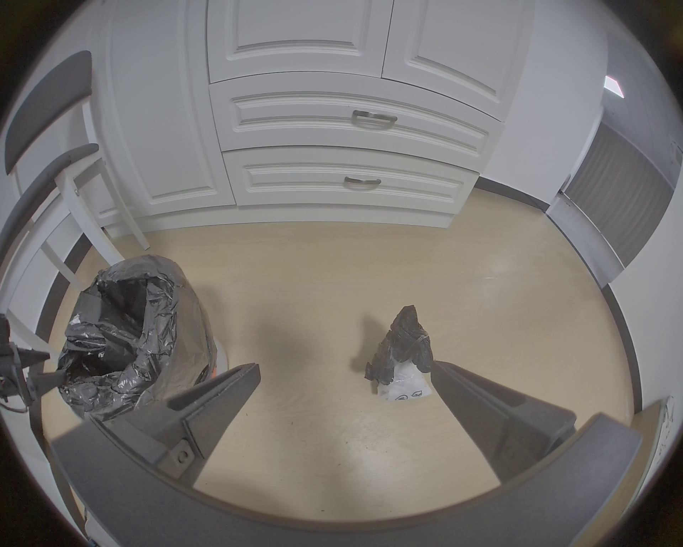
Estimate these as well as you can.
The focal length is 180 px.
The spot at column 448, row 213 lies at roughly 0.620 m from the camera.
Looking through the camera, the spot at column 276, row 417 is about 0.287 m away.
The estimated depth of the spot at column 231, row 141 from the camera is 0.370 m.
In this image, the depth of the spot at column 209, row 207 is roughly 0.525 m.
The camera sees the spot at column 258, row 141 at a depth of 0.385 m.
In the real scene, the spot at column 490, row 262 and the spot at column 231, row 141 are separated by 0.956 m, point to point.
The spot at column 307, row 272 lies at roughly 0.500 m from the camera.
